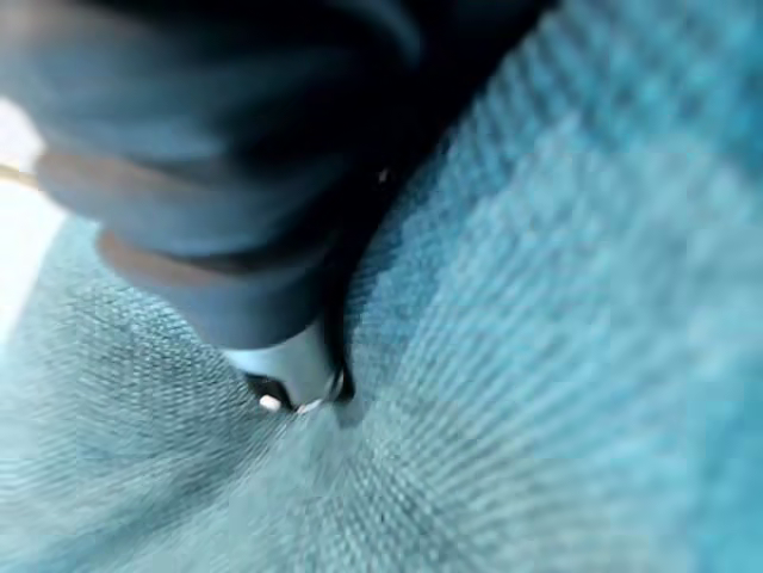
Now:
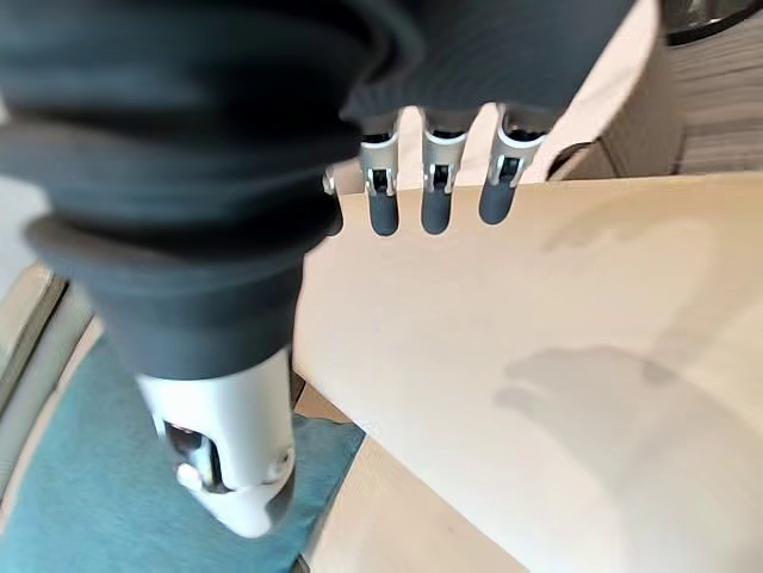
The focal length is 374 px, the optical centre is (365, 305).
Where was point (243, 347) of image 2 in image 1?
on the gripper
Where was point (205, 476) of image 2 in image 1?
on the gripper
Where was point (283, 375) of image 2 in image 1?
on the gripper
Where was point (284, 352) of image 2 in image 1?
on the gripper
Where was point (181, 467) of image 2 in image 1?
on the gripper
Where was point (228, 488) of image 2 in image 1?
on the gripper
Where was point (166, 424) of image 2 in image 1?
on the gripper
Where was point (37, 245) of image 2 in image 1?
on the gripper
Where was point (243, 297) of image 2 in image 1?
on the gripper
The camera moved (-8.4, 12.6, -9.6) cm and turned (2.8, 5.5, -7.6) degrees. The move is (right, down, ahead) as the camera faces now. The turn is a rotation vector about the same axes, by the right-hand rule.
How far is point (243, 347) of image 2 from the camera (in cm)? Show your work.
Same point in image 1: it moves with the camera, so can't triangulate
Estimated depth ~ 6.0 cm
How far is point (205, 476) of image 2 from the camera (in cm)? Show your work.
Same point in image 1: it moves with the camera, so can't triangulate
Estimated depth ~ 7.0 cm
